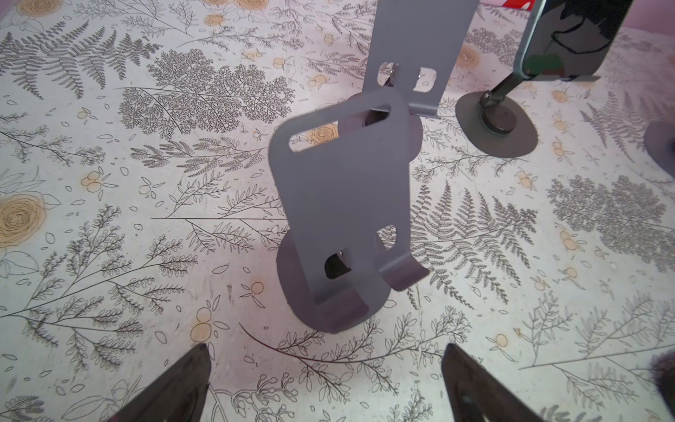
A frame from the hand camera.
What horizontal-and-vertical displacement aligns the gripper with the grey sheet-metal stand at (418, 40)?

right 6.0 cm; up 11.7 cm

Horizontal and vertical move so the jaws point at the phone?

right 17.6 cm; up 12.7 cm

Depth to the grey sheet-metal stand at (418, 40), please.

approximately 15.1 cm

How far does the hand need to go straight ahead to be even with the phone?

approximately 14.3 cm

